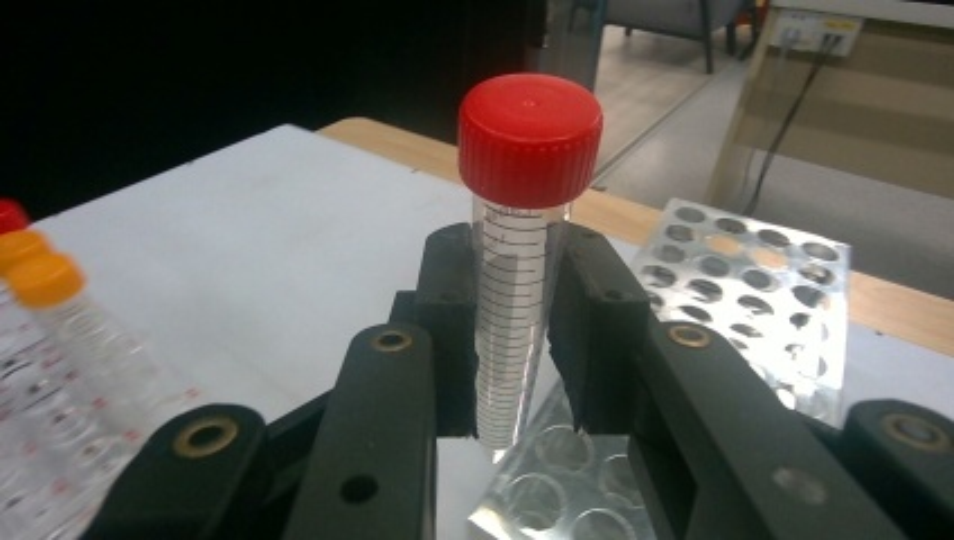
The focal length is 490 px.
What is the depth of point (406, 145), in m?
0.588
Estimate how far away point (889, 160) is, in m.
1.202
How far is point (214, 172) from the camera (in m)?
0.488
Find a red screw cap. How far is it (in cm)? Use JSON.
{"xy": [532, 115], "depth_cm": 6.0}
